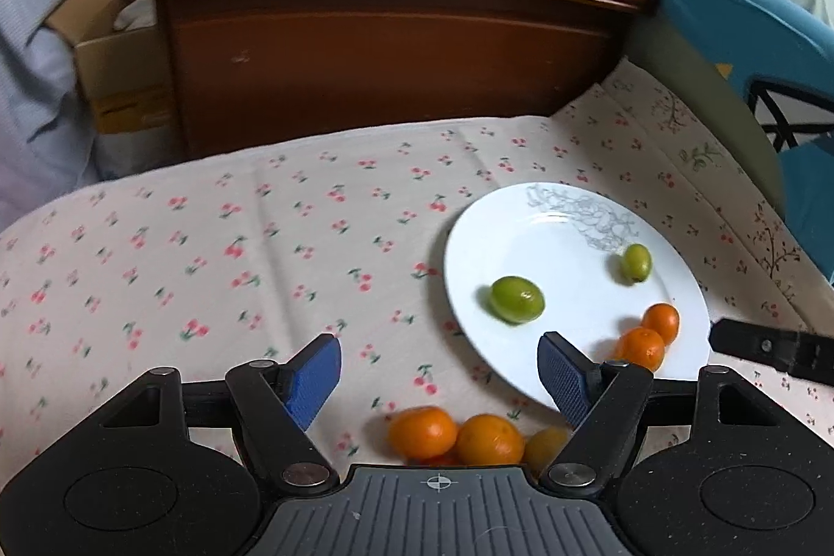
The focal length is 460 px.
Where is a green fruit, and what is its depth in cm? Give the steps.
Pixel: (515, 299)
Endpoints: (489, 299), (544, 299)
Apparent size = 544 - 489 = 55 px
True size ~ 3.4 cm
Depth = focal length * true size / apparent size = 460 * 3.4 / 55 = 28.4 cm
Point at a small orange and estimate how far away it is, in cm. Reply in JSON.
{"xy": [660, 318], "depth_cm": 26.8}
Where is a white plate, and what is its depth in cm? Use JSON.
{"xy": [555, 236], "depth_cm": 34.2}
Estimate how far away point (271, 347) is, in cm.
24.2
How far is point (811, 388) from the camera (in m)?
0.271
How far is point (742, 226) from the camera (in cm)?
33.1
